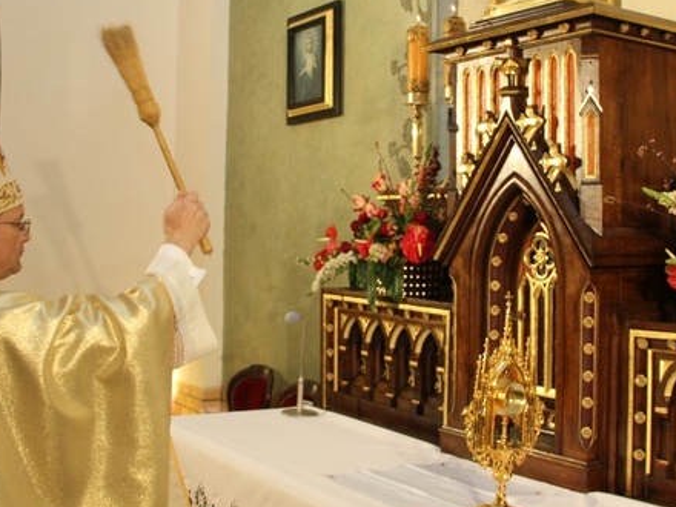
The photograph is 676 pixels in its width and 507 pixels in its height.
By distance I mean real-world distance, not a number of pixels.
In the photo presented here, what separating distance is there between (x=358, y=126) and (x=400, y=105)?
400mm

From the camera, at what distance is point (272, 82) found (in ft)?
20.5

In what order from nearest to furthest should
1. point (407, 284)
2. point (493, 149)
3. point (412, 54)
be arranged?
point (493, 149) → point (407, 284) → point (412, 54)

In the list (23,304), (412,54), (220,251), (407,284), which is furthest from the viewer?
(220,251)

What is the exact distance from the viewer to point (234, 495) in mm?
2989

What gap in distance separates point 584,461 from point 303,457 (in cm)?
88

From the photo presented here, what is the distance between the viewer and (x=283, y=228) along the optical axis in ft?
19.9

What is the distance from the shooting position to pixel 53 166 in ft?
23.2

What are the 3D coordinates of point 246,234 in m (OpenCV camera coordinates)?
(-0.58, -0.12, 6.46)

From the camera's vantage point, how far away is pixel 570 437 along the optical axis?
268 cm

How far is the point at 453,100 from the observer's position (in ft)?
11.2

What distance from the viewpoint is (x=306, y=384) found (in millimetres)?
5508

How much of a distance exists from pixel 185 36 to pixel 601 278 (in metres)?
5.25

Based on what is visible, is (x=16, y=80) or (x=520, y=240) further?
(x=16, y=80)

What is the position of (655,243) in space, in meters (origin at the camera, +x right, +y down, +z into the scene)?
(0.86, -0.03, 2.76)

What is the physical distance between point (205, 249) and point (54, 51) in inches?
181

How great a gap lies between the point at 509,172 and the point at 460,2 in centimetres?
206

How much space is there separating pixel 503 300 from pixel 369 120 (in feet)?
8.06

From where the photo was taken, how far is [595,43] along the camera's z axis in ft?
8.92

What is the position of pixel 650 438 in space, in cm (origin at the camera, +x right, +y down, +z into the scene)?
(78, 46, 255)

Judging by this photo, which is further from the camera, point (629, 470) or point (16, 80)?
point (16, 80)

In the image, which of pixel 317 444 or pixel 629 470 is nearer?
pixel 629 470

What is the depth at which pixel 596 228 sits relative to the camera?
2.68 meters
